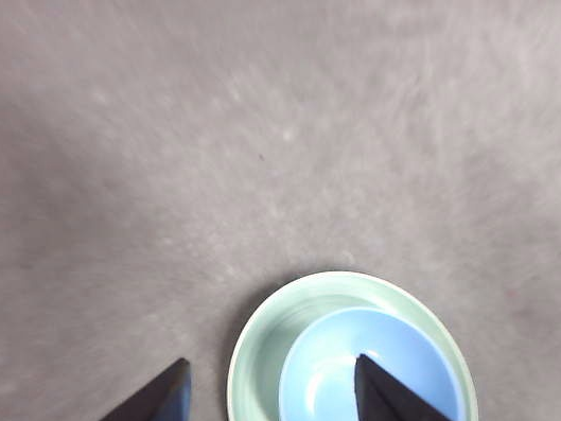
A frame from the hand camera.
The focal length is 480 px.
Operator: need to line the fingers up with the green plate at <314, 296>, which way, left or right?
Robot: Right
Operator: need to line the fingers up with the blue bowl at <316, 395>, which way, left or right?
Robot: Right
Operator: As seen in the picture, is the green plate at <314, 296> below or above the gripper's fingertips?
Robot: Above
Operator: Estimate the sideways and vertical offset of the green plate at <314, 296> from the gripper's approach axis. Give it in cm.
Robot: Right 3.3 cm; down 10.3 cm
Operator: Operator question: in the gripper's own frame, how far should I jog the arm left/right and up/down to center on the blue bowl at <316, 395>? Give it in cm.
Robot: Right 3.3 cm; down 16.6 cm
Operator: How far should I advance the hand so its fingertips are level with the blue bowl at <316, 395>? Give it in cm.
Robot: About 21.4 cm
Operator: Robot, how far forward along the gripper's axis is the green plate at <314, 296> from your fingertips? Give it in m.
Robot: About 0.261 m
